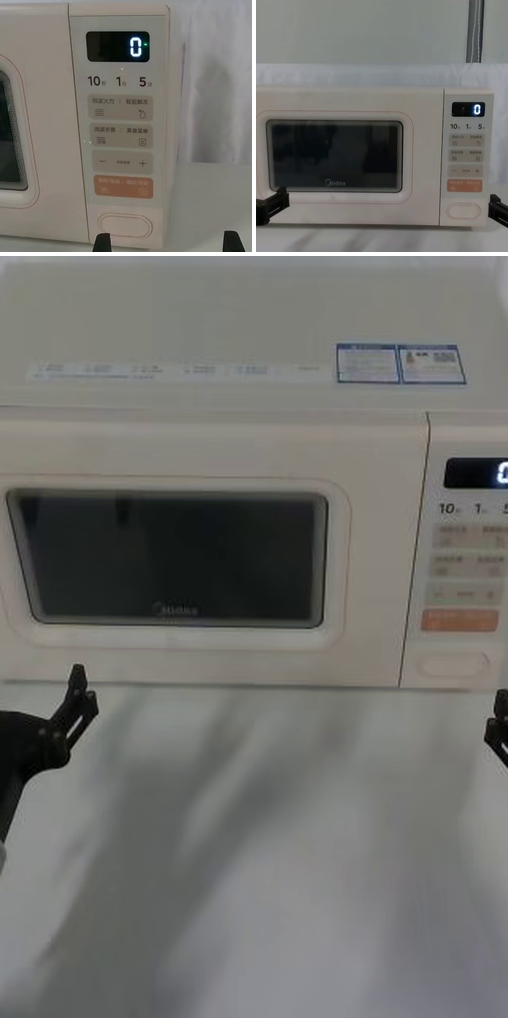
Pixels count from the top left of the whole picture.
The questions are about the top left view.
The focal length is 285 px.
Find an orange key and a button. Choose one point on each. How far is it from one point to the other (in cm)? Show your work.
Orange key: pixel (124, 187), depth: about 27.9 cm
Button: pixel (124, 227), depth: about 29.7 cm
Gap in the image plane: about 4.5 cm
Depth gap = 29.7 - 27.9 = 1.8 cm
Straight-line distance = sqrt(gap in the image plane^2 + depth gap^2) = sqrt(4.5^2 + 1.8^2) = 4.8 cm
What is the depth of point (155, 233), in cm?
29.7
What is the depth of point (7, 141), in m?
0.281
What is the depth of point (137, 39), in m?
0.228
